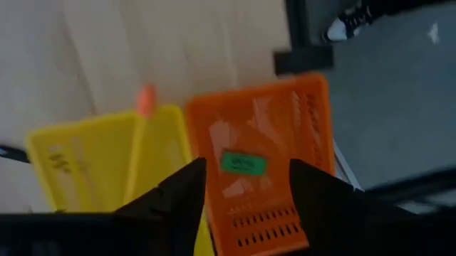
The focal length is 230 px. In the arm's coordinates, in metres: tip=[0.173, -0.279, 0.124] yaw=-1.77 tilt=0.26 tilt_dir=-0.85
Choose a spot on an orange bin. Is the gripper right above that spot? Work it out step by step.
Orange bin: pixel (274, 142)
Where the gripper would land: (219, 131)
Offset right in the image ≈ 0.060 m
Offset up in the image ≈ -0.013 m
Image right, in the arm's axes = (cos(yaw), sin(yaw)) = (cos(-1.77), sin(-1.77)) = (-0.198, -0.980)
Image up, in the arm's axes = (-sin(yaw), cos(yaw)) = (0.980, -0.198)
Move = offset right · image right + offset up · image up = 0.060 · (-0.198, -0.980) + (-0.013) · (0.980, -0.198) = (-0.025, -0.056) m
New position = tip + move = (0.173, -0.279) + (-0.025, -0.056) = (0.148, -0.335) m
Distance to move = √((-0.025)² + (-0.056)²) = 0.061 m
Lined up (within 0.02 m)? 0.061 ≥ 0.02, so no
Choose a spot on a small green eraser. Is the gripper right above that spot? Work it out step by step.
Small green eraser: pixel (243, 163)
Where the gripper would land: (219, 131)
Offset right in the image ≈ 0.026 m
Offset up in the image ≈ -0.036 m
Image right, in the arm's axes = (cos(yaw), sin(yaw)) = (cos(-1.77), sin(-1.77)) = (-0.198, -0.980)
Image up, in the arm's axes = (-sin(yaw), cos(yaw)) = (0.980, -0.198)
Move = offset right · image right + offset up · image up = 0.026 · (-0.198, -0.980) + (-0.036) · (0.980, -0.198) = (-0.040, -0.018) m
New position = tip + move = (0.173, -0.279) + (-0.040, -0.018) = (0.133, -0.297) m
Distance to move = √((-0.040)² + (-0.018)²) = 0.044 m
Lined up (within 0.02 m)? 0.044 ≥ 0.02, so no
